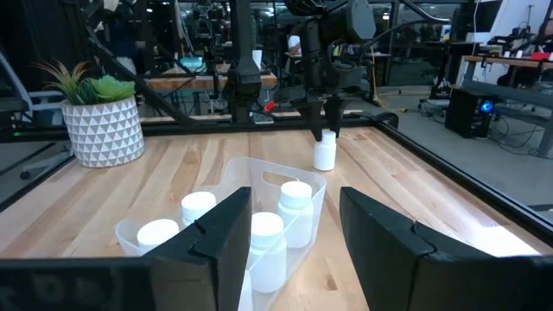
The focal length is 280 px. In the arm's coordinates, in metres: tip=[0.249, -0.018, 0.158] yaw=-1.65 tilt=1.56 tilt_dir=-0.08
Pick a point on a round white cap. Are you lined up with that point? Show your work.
Round white cap: at (296, 191)
Where the gripper would land if lowered vertically: below the image
Offset right in the image ≈ 0.009 m
Offset up in the image ≈ 0.185 m
Image right, in the arm's axes = (cos(yaw), sin(yaw)) = (cos(-1.65), sin(-1.65)) = (-0.079, -0.997)
Image up, in the arm's axes = (-sin(yaw), cos(yaw)) = (0.997, -0.079)
Move = offset right × image right + offset up × image up = 0.009 × (-0.079, -0.997) + 0.185 × (0.997, -0.079) = (0.184, -0.024) m
New position = tip + move = (0.249, -0.018) + (0.184, -0.024) = (0.433, -0.042) m
Length of the move = √(0.184² + (-0.024)²) = 0.186 m
Lined up (within 0.02 m)? 0.186 ≥ 0.02, so no
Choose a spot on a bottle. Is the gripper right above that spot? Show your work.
Bottle: at (325, 147)
Where the gripper would land if lowered vertically: below the image
Offset right in the image ≈ 0.075 m
Offset up in the image ≈ 0.389 m
Image right, in the arm's axes = (cos(yaw), sin(yaw)) = (cos(-1.65), sin(-1.65)) = (-0.079, -0.997)
Image up, in the arm's axes = (-sin(yaw), cos(yaw)) = (0.997, -0.079)
Move = offset right × image right + offset up × image up = 0.075 × (-0.079, -0.997) + 0.389 × (0.997, -0.079) = (0.382, -0.106) m
New position = tip + move = (0.249, -0.018) + (0.382, -0.106) = (0.631, -0.124) m
Length of the move = √(0.382² + (-0.106)²) = 0.396 m
Lined up (within 0.02 m)? 0.396 ≥ 0.02, so no
